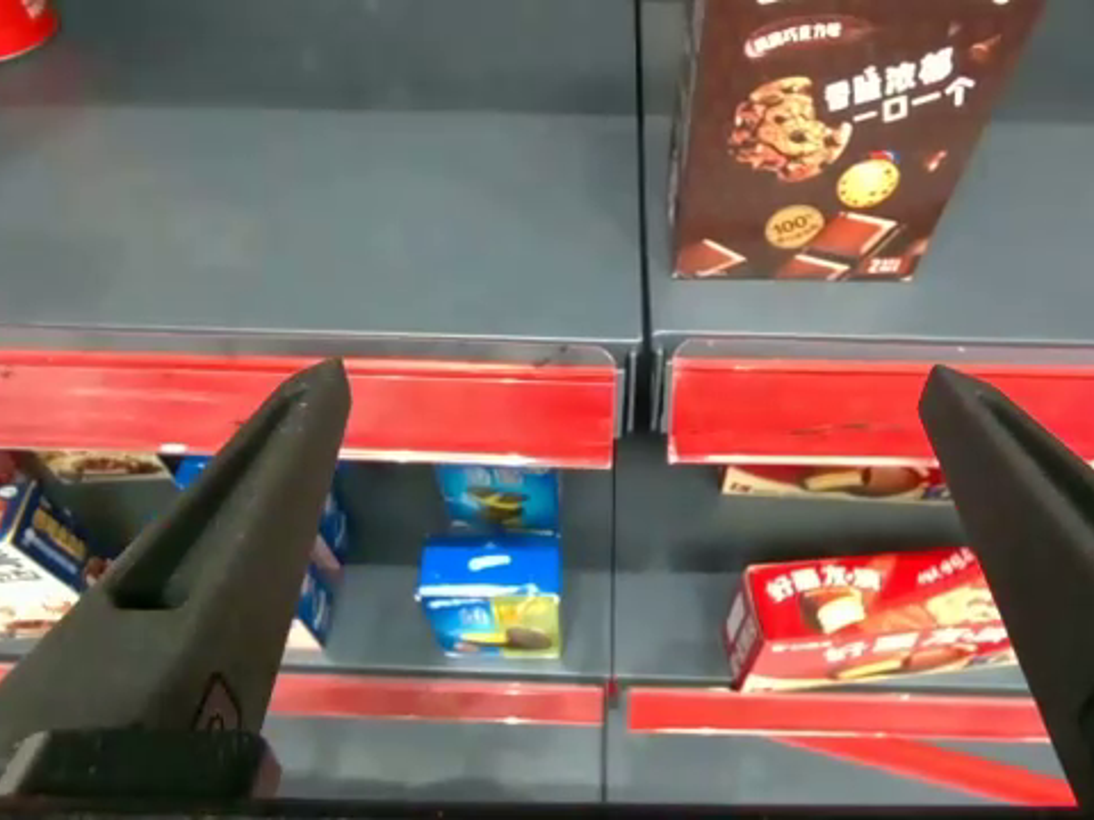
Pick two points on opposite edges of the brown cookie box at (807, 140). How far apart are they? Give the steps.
Actual span ≈ 8.8 cm
Edges: (678, 140), (976, 140)
Span in the image = 976 − 678 = 298 px
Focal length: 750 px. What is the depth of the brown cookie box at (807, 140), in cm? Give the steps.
Depth = focal length × actual span ÷ span in the image = 750 × 8.8 ÷ 298 = 22.1 cm
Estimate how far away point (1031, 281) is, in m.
0.265
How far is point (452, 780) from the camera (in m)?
0.838
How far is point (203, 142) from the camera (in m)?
0.319
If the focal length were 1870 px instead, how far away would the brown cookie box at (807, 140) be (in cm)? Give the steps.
Depth = focal length × actual span ÷ span in the image = 1870 × 8.8 ÷ 298 = 55.2 cm
